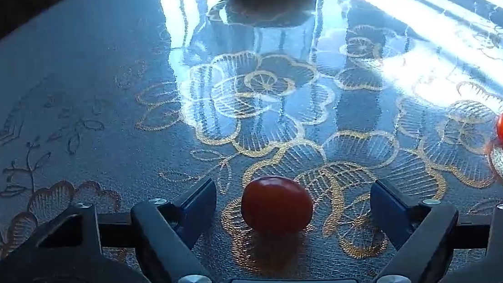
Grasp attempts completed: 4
What's the cherry tomato at column 277, row 204's width? Round it. Use a full sentence.
The width of the cherry tomato at column 277, row 204 is 3 cm.
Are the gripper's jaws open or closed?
Open
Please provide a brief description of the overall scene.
A small, smooth red object resembling a cherry tomato rests between the two dark jaws of a gripper, above a shiny surface decorated with an embroidered-looking floral pattern. Bright light reflects off the far part of the surface. Another red object is partly visible at the right edge, and a dark, partly cropped object appears at the top.
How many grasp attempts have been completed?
Four grasp attempts have been completed.
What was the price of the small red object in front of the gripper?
The price cannot be determined from the photo.
